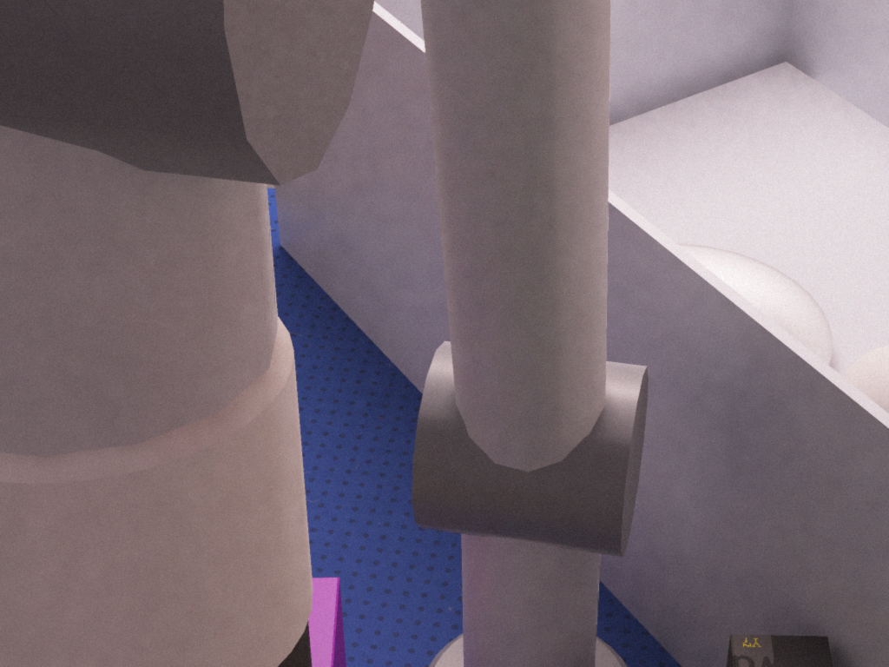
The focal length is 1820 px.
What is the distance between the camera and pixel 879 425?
65.0cm

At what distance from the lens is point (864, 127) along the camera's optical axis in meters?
1.20

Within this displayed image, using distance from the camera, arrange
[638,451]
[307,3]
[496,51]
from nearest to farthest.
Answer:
1. [307,3]
2. [496,51]
3. [638,451]

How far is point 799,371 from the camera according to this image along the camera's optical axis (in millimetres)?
682

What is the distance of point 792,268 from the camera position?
1.08 metres

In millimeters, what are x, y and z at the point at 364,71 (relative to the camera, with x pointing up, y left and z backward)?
(132, 41, -922)

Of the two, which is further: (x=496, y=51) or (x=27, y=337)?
(x=496, y=51)

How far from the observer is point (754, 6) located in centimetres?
122.1

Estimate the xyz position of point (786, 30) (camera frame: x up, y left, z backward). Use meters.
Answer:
(0.208, -0.235, -1.251)

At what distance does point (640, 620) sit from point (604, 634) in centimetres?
1.9

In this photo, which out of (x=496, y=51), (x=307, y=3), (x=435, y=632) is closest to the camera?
(x=307, y=3)

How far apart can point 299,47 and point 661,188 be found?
0.94 m

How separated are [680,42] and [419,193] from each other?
0.35 meters

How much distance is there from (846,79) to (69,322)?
1.05 m

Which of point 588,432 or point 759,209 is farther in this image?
point 759,209

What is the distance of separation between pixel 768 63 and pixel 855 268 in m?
0.23

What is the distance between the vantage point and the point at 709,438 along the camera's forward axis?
0.75m

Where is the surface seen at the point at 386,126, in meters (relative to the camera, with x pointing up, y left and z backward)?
(0.105, 0.029, -0.922)

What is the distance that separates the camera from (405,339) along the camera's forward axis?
1.00m

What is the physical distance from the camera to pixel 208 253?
0.768ft

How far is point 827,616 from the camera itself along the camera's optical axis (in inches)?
28.49

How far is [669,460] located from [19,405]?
22.81 inches
